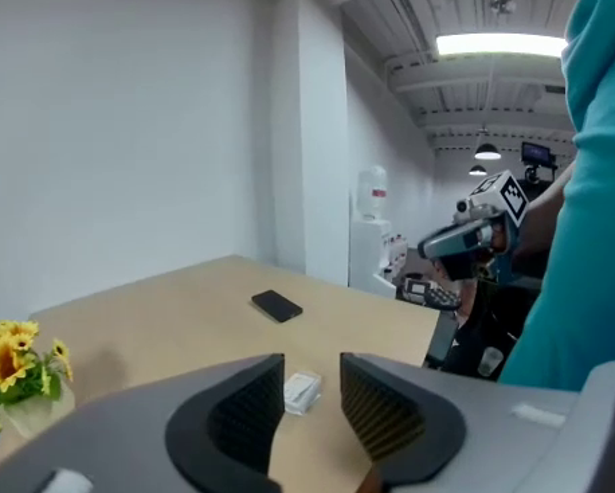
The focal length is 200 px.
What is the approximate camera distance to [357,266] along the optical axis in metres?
1.750

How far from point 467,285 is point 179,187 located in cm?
331.2

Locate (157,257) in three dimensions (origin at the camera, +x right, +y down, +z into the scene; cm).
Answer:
(-66.9, 4.1, 79.1)

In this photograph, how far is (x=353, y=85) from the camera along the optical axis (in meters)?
1.796

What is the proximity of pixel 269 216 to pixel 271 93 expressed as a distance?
78.2cm

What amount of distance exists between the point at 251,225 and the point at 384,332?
3.104 feet

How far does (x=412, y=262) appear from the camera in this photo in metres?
3.283

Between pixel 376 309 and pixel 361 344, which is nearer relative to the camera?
pixel 361 344

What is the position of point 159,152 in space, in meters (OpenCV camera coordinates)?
(-0.641, -0.416, 0.733)

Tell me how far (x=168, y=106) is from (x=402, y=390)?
1.154 m

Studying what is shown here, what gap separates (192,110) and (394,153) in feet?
9.088

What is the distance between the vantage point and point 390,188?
2.778 metres

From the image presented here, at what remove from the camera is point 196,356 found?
13.42 inches

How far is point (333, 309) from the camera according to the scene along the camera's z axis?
513 mm

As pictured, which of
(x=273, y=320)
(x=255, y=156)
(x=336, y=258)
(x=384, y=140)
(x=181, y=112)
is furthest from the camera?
(x=384, y=140)

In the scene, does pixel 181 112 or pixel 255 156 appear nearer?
pixel 181 112

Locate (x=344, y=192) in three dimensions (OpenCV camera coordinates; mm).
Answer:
(260, -382, 1408)

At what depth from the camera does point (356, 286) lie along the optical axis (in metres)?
1.789

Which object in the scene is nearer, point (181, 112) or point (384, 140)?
point (181, 112)

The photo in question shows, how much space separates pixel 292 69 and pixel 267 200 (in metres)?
0.807

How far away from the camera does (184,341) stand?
1.247 ft

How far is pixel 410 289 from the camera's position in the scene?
1.847m

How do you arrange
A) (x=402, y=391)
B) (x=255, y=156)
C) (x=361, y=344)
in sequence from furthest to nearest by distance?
1. (x=255, y=156)
2. (x=361, y=344)
3. (x=402, y=391)
